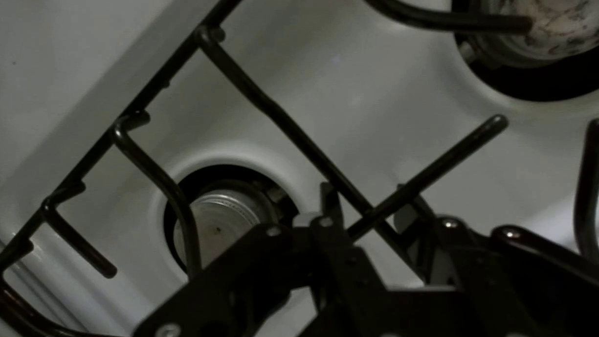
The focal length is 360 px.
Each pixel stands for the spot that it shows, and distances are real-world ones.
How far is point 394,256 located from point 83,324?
228mm

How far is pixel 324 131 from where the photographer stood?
216 millimetres

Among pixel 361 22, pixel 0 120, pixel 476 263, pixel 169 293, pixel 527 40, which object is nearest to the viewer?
pixel 476 263

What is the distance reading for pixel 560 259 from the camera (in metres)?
0.105

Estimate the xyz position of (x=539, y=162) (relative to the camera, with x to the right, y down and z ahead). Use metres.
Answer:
(0.135, -0.003, 0.202)

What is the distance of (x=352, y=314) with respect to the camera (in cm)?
7.5

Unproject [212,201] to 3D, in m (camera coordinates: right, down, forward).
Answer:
(-0.057, 0.022, 0.234)

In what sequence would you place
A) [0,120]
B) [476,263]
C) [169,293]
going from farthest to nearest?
1. [169,293]
2. [0,120]
3. [476,263]

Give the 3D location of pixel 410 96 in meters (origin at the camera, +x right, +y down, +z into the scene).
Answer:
(0.062, -0.040, 0.202)

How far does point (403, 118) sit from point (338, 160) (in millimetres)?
45

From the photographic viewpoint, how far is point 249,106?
219mm

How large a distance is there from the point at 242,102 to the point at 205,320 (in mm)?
156

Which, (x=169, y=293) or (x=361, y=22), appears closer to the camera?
(x=361, y=22)

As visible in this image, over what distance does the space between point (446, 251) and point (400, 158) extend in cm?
11.4

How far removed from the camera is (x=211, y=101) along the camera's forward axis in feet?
0.723

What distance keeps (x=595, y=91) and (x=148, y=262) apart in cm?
29.3

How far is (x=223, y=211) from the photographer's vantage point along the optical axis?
0.761 ft

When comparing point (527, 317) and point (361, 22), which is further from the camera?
point (361, 22)

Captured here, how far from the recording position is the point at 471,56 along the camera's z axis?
19.1 cm

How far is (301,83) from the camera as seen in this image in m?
0.209

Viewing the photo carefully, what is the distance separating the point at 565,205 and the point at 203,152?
21.8cm

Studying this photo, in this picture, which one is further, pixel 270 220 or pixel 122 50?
pixel 270 220

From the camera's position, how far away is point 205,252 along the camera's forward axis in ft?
0.776
